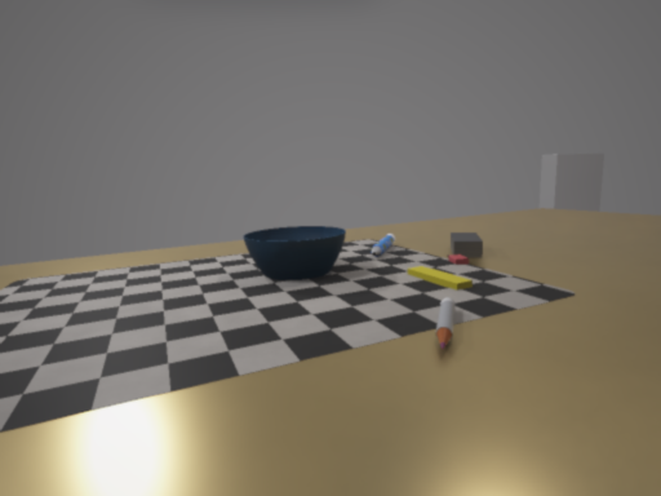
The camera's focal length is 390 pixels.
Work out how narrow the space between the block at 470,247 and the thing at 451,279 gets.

9.9 cm

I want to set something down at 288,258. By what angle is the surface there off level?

68°

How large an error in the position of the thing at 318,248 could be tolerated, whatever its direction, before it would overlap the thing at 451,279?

8.7 cm

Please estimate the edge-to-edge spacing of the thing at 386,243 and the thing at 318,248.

6.0 cm

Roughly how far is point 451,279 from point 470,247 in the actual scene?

15.6 cm

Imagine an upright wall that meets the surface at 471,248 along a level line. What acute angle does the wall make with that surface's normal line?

90°

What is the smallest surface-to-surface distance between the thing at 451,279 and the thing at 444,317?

6.4 cm

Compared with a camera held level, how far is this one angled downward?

10°

